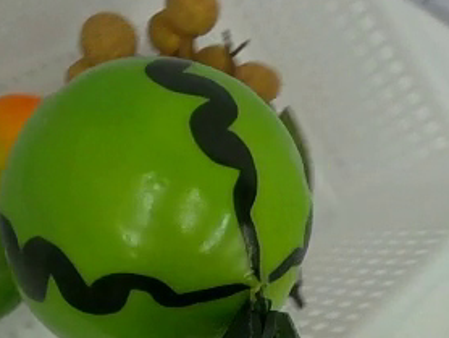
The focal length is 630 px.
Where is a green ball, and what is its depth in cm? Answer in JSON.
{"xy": [154, 207], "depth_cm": 13.0}
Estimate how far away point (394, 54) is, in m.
0.366
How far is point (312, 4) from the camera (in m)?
0.383
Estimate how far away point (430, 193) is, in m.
0.383
